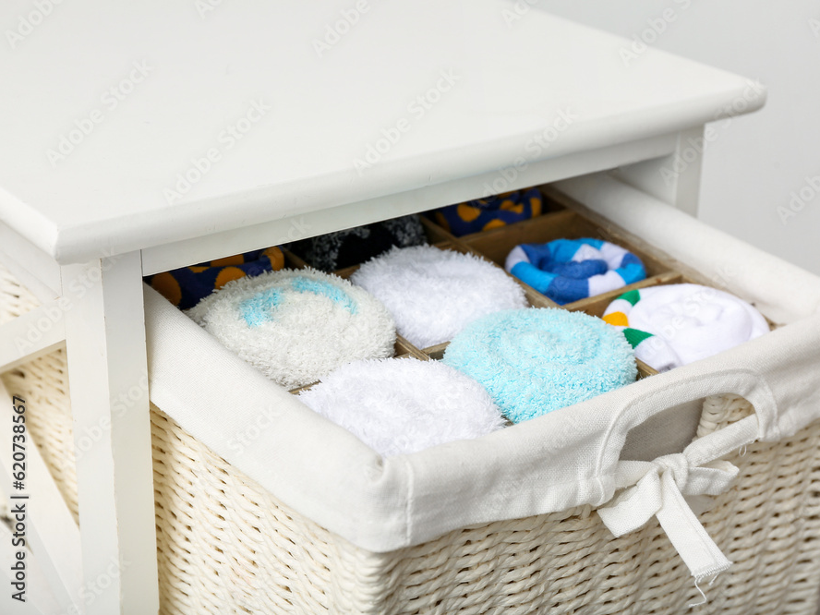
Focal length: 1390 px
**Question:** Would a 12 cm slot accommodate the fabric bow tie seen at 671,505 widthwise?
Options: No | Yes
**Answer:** Yes

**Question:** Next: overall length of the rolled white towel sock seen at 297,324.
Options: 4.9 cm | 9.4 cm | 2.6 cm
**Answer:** 9.4 cm

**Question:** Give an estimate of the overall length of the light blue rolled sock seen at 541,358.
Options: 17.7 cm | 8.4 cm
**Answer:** 8.4 cm

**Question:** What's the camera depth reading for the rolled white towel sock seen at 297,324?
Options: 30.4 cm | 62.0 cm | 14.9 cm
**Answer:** 62.0 cm

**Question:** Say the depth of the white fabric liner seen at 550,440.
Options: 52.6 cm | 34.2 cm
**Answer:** 52.6 cm

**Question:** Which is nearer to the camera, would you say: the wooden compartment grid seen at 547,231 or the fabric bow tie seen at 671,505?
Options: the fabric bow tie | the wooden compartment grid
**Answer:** the fabric bow tie

